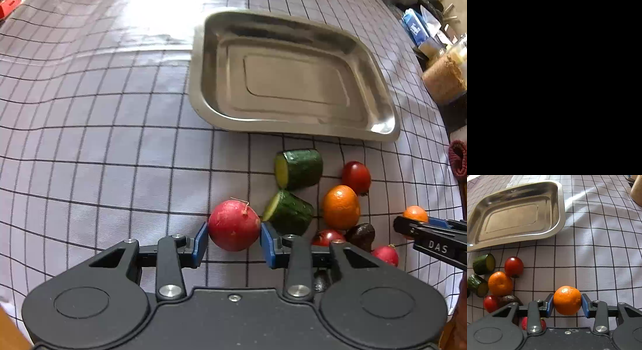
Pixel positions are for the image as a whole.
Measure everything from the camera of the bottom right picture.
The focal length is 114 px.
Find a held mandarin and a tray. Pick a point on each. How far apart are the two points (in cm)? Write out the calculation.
Held mandarin: at (567, 300), depth ≈ 12.2 cm
Tray: at (561, 198), depth ≈ 20.2 cm
Difference across the image ≈ 17.9 cm
Depth difference = 20.2 - 12.2 = 8.0 cm
Total distance = sqrt(difference across the image^2 + depth difference^2) = sqrt(17.9^2 + 8.0^2) = 19.6 cm
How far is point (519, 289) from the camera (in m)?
0.182
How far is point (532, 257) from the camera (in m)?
0.199
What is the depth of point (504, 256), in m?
0.198
